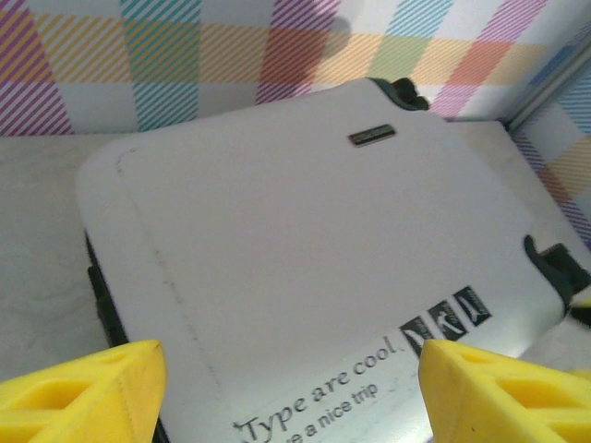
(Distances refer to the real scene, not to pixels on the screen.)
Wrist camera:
The direct distance between the point at (93, 177) and the point at (200, 191) works out to 7.4 cm.
The direct distance between the point at (329, 426) and the point at (353, 57) works out to 50.2 cm.
The direct distance between the point at (171, 236) and the point at (581, 256) works out to 71.0 cm.
